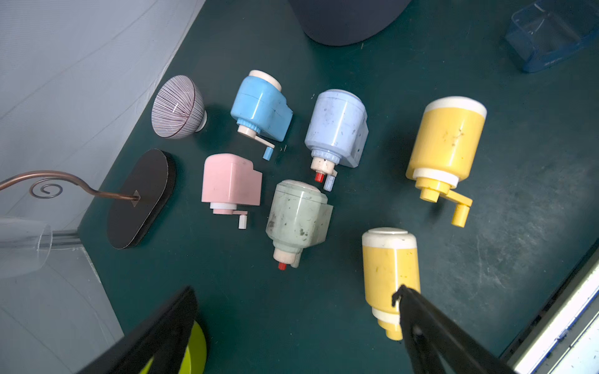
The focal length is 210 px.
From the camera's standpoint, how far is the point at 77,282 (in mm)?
477

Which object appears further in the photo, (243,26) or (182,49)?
(182,49)

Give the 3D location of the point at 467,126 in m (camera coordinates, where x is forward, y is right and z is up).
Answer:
(0.170, 0.140, 0.041)

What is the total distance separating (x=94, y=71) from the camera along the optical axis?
0.426 meters

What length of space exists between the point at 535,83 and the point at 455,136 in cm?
14.9

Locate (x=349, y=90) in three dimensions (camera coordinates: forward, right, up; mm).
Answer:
(306, 78, 123)

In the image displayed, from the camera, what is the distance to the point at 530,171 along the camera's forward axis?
21.3cm

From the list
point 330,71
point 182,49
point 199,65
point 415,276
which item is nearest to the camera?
point 415,276

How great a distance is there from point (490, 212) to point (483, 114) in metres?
0.107

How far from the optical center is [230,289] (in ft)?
1.084

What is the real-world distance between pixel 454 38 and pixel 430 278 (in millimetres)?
273

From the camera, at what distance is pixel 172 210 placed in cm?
41.3

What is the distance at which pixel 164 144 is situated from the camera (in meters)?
0.458

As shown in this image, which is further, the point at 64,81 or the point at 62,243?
the point at 62,243

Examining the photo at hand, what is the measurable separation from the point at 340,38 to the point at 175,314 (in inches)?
13.83

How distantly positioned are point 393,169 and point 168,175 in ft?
1.303

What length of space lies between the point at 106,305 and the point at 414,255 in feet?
2.095

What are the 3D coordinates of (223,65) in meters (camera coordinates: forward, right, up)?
(0.424, -0.145, 0.217)

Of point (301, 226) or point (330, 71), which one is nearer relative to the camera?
point (301, 226)

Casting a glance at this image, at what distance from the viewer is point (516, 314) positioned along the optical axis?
0.201 metres

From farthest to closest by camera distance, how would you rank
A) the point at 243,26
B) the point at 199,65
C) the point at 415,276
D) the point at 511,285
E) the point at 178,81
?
the point at 199,65 → the point at 243,26 → the point at 178,81 → the point at 511,285 → the point at 415,276

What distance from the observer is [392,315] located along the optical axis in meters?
0.174

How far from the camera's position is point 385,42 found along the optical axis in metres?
0.296
